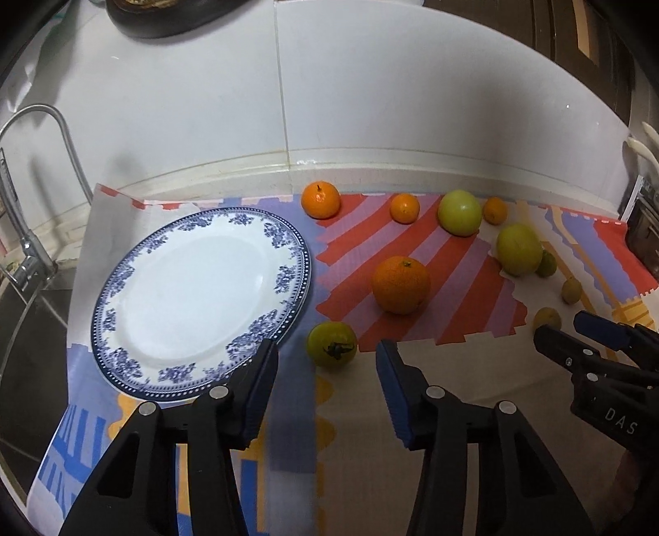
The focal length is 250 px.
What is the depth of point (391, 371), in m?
0.090
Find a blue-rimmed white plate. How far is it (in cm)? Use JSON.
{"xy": [288, 230], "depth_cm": 23.3}
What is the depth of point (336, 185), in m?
0.279
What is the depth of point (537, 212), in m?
0.273
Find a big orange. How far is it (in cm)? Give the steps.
Position in the image: (400, 284)
Edge pixels: (370, 285), (431, 285)
Apparent size = 431 − 370 = 61 px
Physical size ≈ 4.2 cm
Depth = focal length × physical size ÷ apparent size = 250 × 4.2 ÷ 61 = 17.2 cm
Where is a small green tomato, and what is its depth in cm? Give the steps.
Position in the image: (331, 344)
Edge pixels: (306, 343), (357, 347)
Apparent size = √((357 − 306)² + (347 − 343)²) = 51 px
Physical size ≈ 2.9 cm
Depth = focal length × physical size ÷ apparent size = 250 × 2.9 ÷ 51 = 14.2 cm
